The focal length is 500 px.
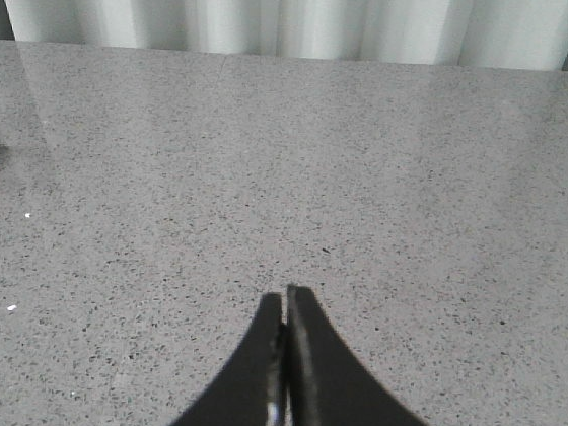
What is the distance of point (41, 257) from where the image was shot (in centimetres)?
35.6

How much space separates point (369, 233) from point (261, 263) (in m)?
0.091

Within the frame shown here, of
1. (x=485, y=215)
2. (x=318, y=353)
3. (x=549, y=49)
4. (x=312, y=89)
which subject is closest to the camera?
(x=318, y=353)

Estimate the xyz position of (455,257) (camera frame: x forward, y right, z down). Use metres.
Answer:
(0.377, 0.128, 0.033)

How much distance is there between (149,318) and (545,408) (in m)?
0.237

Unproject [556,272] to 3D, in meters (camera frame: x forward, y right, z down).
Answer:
(0.370, 0.198, 0.043)

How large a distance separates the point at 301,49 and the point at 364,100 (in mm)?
146

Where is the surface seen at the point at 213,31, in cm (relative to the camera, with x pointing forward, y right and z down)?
(64.2, -9.2, -23.6)

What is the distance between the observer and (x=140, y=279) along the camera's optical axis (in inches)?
13.56

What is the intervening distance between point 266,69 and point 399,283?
364mm

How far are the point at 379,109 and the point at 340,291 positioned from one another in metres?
0.276

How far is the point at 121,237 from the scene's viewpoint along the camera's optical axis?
37.4 cm

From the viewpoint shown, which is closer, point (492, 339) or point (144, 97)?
point (492, 339)

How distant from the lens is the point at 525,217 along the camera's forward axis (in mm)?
418

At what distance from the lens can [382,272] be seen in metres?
0.361

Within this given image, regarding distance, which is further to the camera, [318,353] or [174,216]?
[174,216]

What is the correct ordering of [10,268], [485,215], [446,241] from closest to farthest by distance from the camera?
[10,268] → [446,241] → [485,215]

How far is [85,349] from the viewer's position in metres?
0.301

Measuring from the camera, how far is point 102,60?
61.4 cm

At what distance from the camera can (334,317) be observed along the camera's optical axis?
12.90 inches

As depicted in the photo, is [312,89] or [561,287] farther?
[312,89]

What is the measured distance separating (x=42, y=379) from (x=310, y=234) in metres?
0.202

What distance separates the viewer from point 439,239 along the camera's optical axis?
0.391 m
